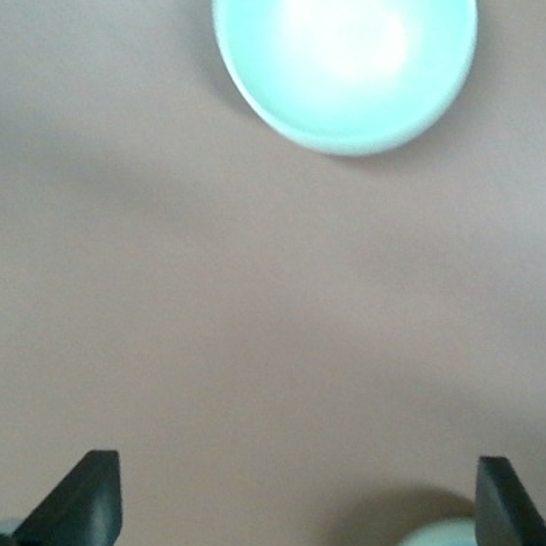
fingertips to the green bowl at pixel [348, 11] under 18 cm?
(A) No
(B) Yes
(A) No
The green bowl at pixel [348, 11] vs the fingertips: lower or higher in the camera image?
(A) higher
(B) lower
(A) higher
